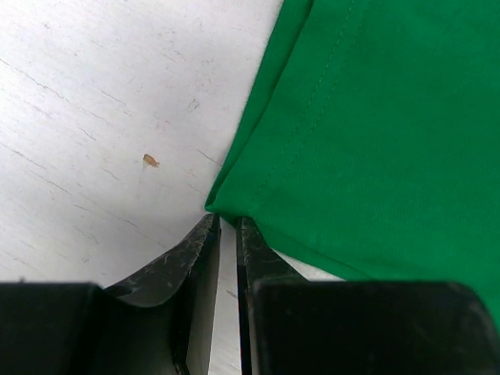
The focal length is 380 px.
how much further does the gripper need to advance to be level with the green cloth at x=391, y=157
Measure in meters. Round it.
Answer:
Around 0.02 m
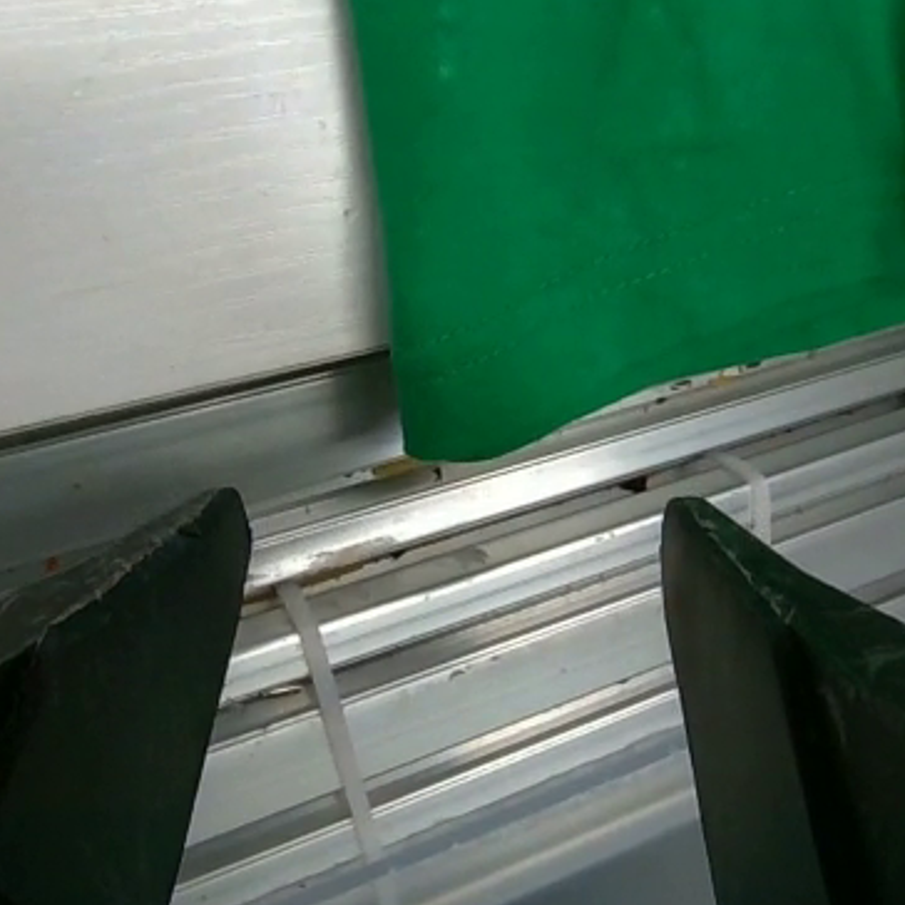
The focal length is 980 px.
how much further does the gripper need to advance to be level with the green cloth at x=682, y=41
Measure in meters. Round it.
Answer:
Around 0.07 m
